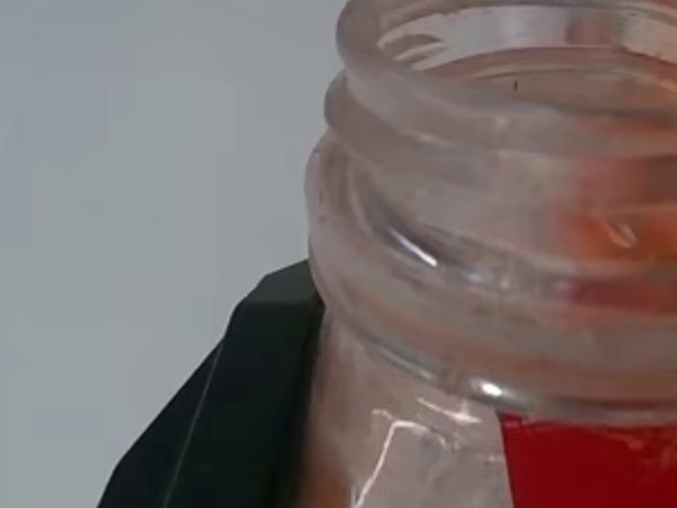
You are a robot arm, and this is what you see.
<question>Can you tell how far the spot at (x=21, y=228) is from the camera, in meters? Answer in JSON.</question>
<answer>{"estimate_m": 0.592}</answer>
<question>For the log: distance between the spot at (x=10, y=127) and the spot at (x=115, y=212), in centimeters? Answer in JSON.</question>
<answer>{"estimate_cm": 9.5}</answer>
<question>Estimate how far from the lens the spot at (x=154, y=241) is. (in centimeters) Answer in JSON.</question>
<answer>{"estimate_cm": 58.6}</answer>
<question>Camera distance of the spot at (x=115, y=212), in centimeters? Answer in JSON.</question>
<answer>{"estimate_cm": 59.3}</answer>
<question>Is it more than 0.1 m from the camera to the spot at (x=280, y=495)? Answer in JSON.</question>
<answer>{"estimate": false}</answer>
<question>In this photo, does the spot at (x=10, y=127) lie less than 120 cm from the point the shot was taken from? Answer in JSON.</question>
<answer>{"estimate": true}</answer>
